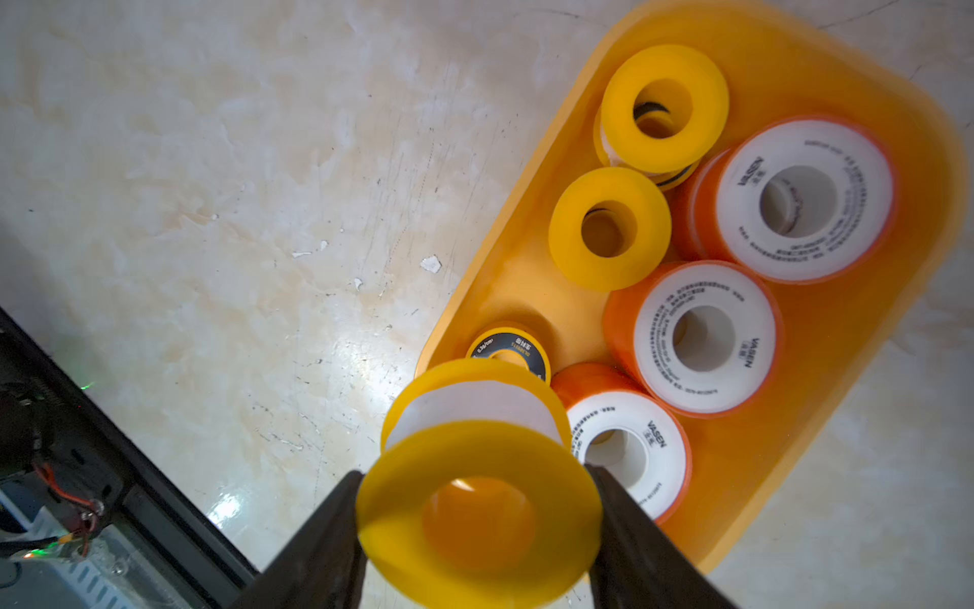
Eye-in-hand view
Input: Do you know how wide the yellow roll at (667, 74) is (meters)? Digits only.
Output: 0.060
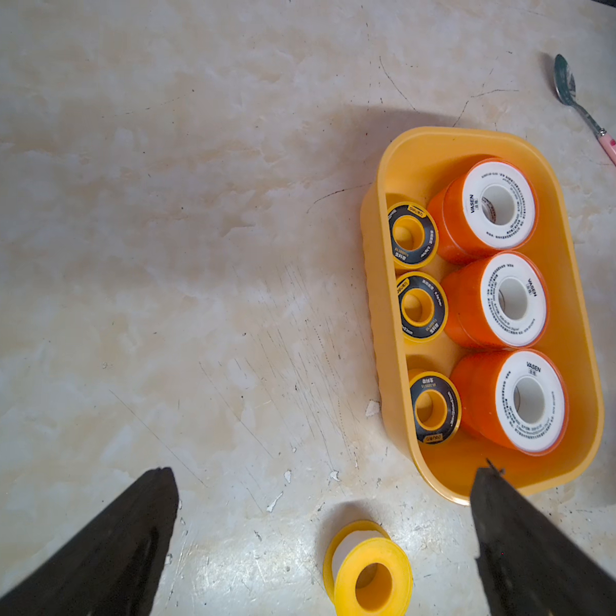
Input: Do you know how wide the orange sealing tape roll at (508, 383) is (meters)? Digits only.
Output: 0.077
